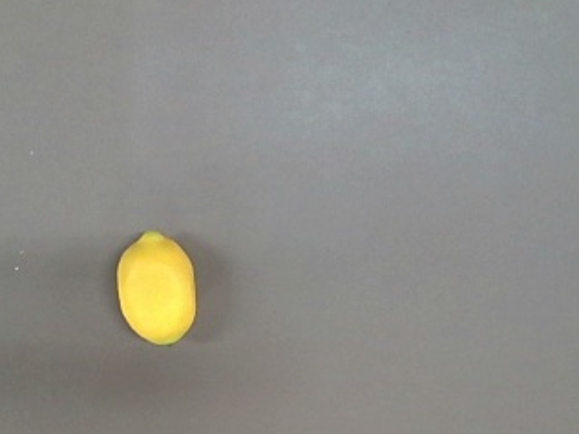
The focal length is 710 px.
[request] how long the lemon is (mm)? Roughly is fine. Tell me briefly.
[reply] Best guess, 88 mm.
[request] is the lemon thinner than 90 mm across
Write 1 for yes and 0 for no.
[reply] 1
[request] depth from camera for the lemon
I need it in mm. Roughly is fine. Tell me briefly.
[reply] Somewhere near 546 mm.
